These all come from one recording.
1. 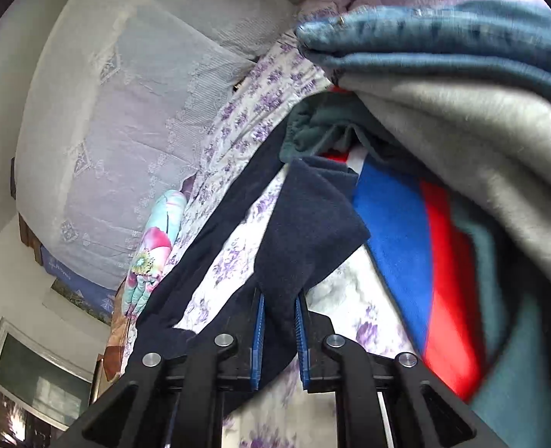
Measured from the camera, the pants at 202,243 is 425 millimeters away.
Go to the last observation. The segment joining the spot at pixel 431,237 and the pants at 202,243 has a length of 389 millimeters.
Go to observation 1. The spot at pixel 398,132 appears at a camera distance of 128 millimeters.
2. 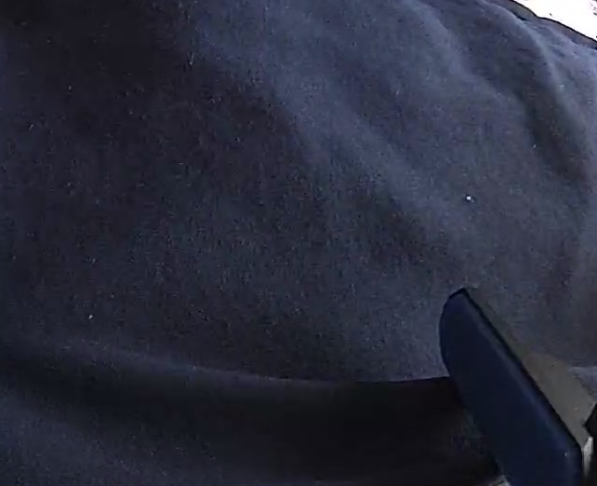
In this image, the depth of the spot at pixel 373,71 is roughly 150 millimeters.
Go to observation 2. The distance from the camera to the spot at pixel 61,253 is 108 millimeters.
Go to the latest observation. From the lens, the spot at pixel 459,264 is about 138 millimeters away.
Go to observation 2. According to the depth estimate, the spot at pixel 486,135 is 159 millimeters from the camera.
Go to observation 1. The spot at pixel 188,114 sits 717 millimeters from the camera.
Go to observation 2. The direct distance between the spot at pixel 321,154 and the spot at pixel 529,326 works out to 73 millimeters.
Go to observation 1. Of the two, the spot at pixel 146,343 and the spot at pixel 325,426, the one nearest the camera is the spot at pixel 325,426.
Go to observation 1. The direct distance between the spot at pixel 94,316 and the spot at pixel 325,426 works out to 2202 millimeters.
